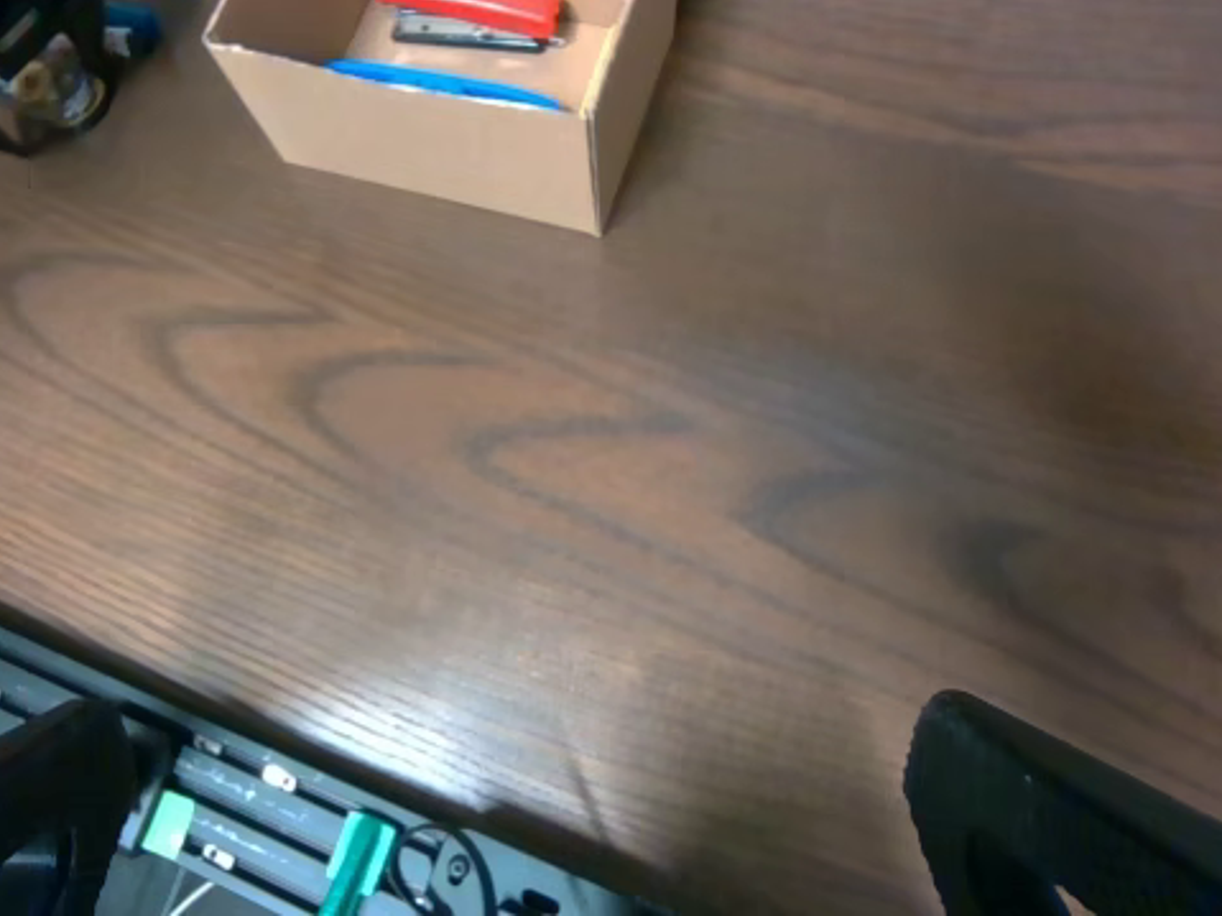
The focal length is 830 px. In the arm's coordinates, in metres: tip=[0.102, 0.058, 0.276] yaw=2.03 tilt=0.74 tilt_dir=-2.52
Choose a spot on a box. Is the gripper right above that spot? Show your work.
Box: at (508, 159)
Going straight down, the gripper lands at: (609, 722)
Gap right in the picture ≈ -0.038 m
Gap up in the picture ≈ 0.253 m
Picture right, in the arm's axes = (cos(yaw), sin(yaw)) = (cos(2.03), sin(2.03)) = (-0.443, 0.896)
Picture up, in the arm's axes = (-sin(yaw), cos(yaw)) = (-0.896, -0.443)
Move = gap right × picture right + gap up × picture up = -0.038 × (-0.443, 0.896) + 0.253 × (-0.896, -0.443) = (-0.210, -0.146) m
New position = tip + move = (0.102, 0.058) + (-0.210, -0.146) = (-0.108, -0.088) m
Length of the move = √((-0.210)² + (-0.146)²) = 0.256 m
Lined up (within 0.02 m)? 0.256 ≥ 0.02, so no
